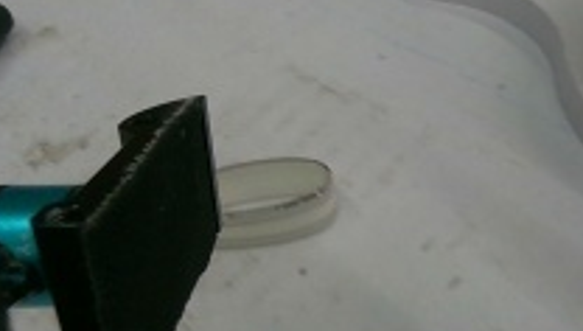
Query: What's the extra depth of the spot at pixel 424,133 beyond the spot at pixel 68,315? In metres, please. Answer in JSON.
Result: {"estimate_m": 0.133}
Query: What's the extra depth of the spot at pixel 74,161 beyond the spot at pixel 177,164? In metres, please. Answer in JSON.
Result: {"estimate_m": 0.126}
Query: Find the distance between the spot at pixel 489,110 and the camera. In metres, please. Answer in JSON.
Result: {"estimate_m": 0.214}
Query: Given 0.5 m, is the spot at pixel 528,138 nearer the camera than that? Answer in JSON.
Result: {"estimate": true}
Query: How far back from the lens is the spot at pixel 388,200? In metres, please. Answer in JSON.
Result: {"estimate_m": 0.194}
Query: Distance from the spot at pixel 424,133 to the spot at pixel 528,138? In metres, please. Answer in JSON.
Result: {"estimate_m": 0.036}
